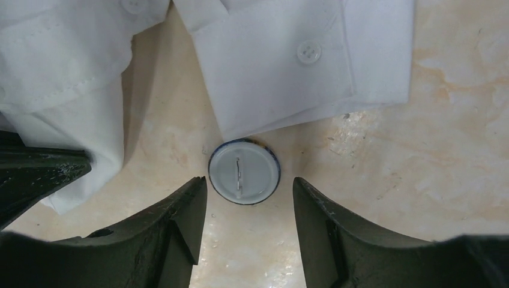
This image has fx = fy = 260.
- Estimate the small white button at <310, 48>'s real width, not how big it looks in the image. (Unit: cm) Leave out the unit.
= 1.1
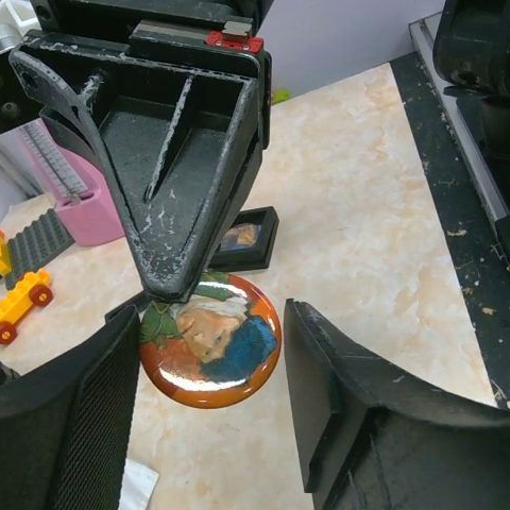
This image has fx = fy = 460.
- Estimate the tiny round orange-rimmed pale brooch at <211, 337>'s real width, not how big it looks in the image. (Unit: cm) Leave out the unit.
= 4.2
